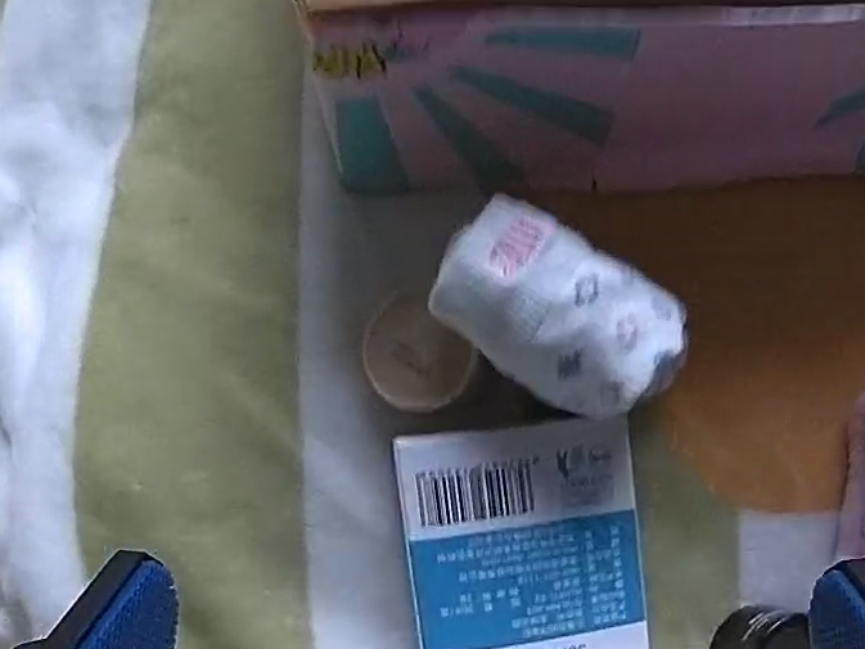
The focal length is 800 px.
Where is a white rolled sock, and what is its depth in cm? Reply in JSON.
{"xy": [561, 310], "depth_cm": 18.9}
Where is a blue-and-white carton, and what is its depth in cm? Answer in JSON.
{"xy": [522, 571], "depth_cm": 21.0}
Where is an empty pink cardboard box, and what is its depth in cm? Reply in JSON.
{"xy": [699, 98], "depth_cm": 22.6}
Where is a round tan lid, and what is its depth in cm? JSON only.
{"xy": [414, 355], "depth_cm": 22.7}
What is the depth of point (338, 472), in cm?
22.8
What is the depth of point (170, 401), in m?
0.224
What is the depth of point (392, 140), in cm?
23.6
